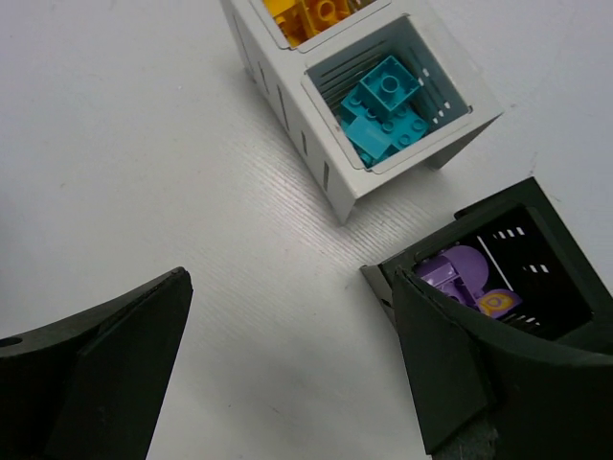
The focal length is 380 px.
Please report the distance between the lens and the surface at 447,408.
3.6 inches

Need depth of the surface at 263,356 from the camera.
13.6 inches

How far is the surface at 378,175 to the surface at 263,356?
8.2 inches

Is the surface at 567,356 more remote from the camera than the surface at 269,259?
Nope

